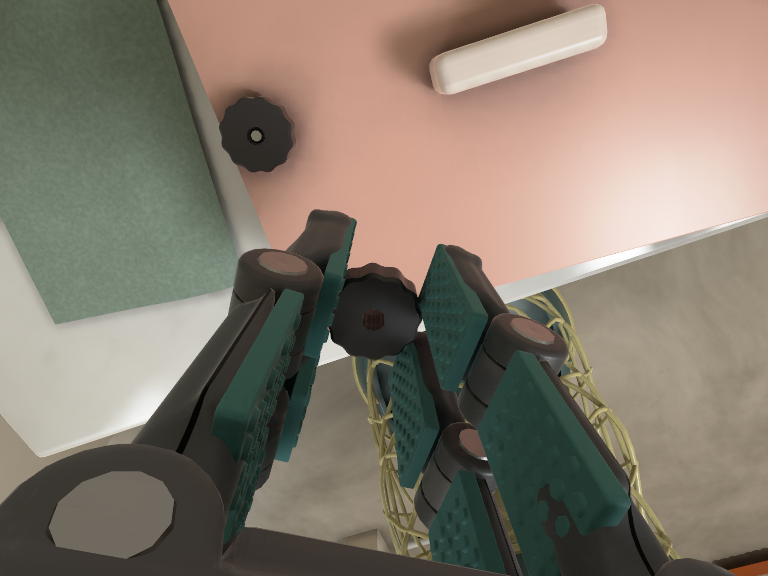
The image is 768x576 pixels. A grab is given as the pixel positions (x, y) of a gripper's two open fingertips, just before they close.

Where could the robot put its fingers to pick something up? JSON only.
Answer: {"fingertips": [[231, 68], [289, 190]]}

